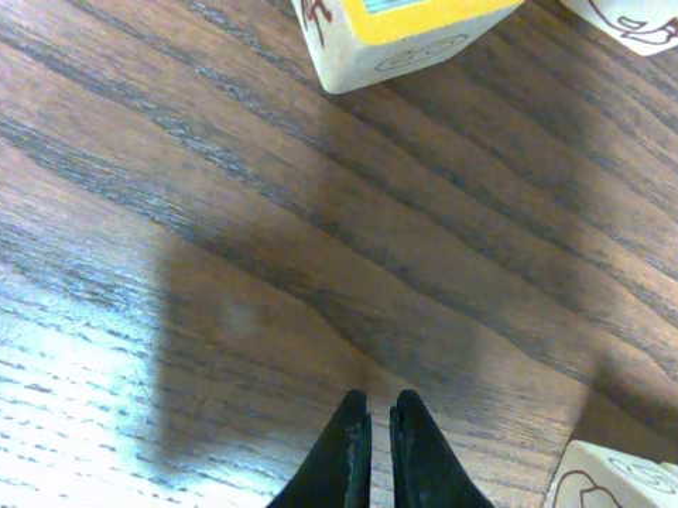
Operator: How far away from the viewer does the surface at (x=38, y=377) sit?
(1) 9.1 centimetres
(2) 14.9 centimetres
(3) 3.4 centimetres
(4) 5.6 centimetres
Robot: (1) 9.1 centimetres
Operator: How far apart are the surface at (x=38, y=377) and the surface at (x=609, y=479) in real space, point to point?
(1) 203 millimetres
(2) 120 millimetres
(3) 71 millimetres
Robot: (2) 120 millimetres
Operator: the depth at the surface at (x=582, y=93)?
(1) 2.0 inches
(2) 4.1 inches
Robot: (2) 4.1 inches
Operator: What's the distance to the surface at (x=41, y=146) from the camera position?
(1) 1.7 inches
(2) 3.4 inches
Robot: (2) 3.4 inches
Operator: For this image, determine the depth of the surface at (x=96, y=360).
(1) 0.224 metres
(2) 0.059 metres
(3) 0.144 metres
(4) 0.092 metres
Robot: (4) 0.092 metres
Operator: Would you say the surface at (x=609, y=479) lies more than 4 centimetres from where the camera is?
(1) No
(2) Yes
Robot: (2) Yes
